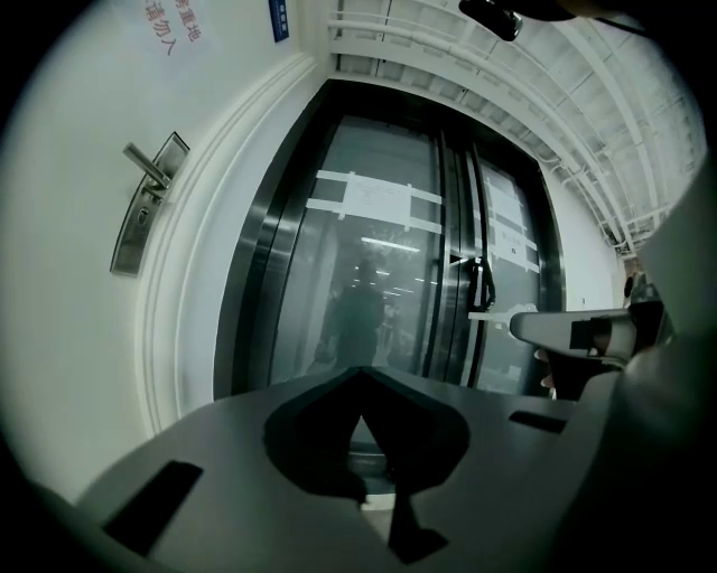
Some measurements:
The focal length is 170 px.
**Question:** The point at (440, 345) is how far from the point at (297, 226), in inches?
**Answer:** 31.8 inches.

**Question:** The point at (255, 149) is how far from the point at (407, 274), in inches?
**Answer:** 30.1 inches.

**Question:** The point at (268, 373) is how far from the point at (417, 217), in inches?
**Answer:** 37.2 inches.

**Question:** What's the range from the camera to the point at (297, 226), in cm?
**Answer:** 68.3 centimeters.

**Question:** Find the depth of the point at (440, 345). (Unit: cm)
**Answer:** 66.9 centimeters.

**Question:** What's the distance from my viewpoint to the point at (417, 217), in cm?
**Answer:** 74.0 centimeters.

